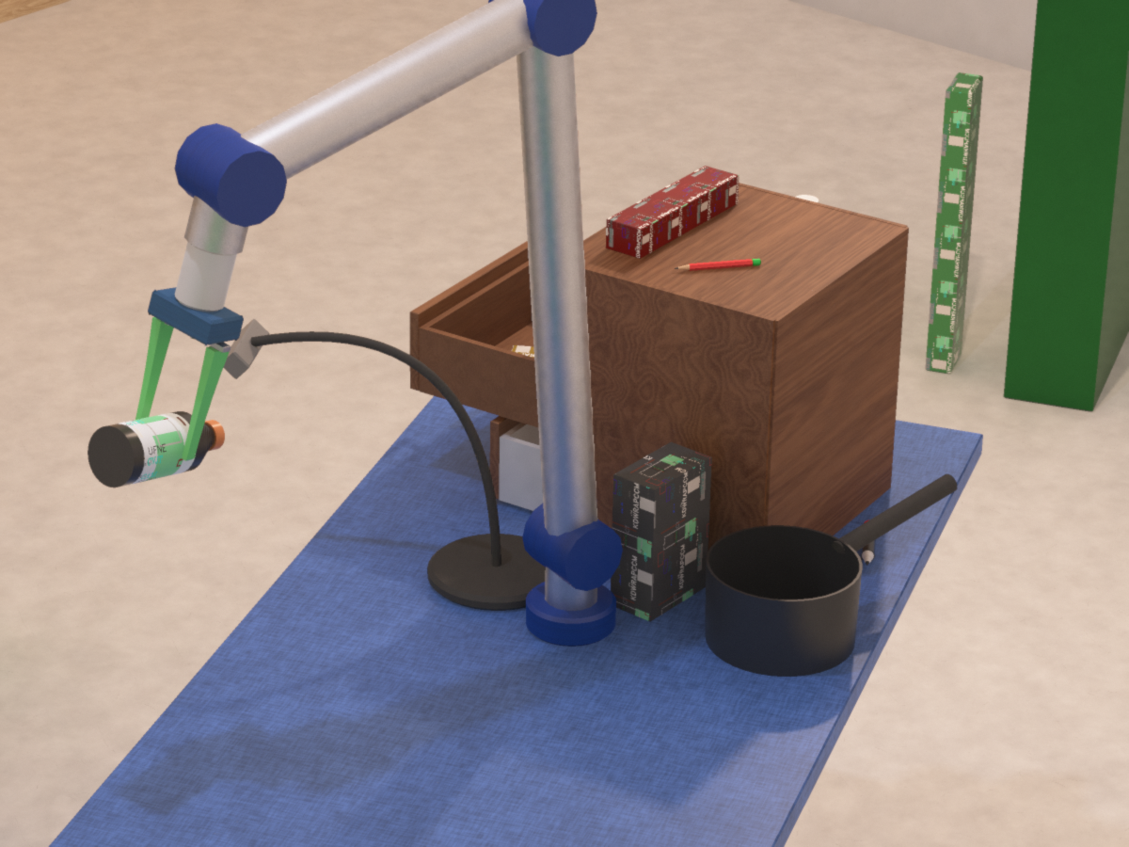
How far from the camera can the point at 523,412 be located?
3.884m

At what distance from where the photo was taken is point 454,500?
3.967 metres

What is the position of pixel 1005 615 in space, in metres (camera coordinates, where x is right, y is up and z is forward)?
(0.690, -0.300, 5.255)

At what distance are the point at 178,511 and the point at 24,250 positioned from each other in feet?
3.667

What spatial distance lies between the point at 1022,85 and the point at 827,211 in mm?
3533

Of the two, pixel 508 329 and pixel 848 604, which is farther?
pixel 508 329

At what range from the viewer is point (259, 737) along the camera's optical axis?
11.453 feet

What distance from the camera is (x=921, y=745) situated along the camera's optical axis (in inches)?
193.23

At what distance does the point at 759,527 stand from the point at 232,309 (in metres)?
2.654

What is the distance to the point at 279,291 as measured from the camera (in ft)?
20.650

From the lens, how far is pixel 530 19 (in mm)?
3311

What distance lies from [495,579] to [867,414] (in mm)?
488

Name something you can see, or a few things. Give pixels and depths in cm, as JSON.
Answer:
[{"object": "pot", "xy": [794, 575], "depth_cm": 374.6}]

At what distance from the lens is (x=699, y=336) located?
12.104 ft

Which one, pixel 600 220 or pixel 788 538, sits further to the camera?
pixel 600 220

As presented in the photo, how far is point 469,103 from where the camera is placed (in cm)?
717.0

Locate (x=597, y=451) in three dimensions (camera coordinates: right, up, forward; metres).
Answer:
(0.038, -0.032, 3.829)

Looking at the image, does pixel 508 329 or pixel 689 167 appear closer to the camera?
pixel 508 329
